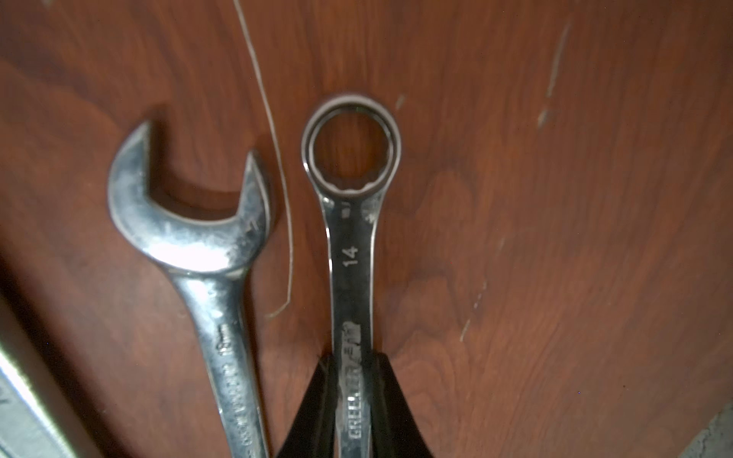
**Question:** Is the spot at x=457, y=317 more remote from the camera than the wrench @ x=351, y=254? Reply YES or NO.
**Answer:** YES.

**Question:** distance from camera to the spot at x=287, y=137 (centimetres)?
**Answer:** 6 centimetres.

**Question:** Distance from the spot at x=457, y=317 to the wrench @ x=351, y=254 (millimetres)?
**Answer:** 49 millimetres.

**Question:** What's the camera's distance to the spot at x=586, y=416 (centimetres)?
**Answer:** 15 centimetres.

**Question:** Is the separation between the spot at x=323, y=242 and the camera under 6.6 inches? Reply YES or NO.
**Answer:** YES.

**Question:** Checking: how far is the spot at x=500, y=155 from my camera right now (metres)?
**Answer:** 0.07 metres.

